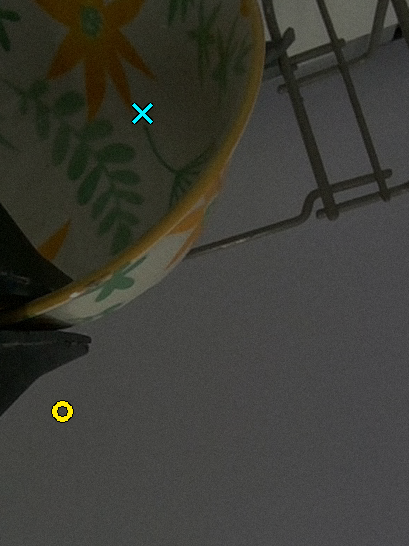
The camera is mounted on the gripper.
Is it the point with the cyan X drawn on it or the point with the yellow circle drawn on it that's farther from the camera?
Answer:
The point with the yellow circle drawn on it lies farther out.
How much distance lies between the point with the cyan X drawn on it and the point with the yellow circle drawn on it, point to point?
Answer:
It's about 34.9 cm.
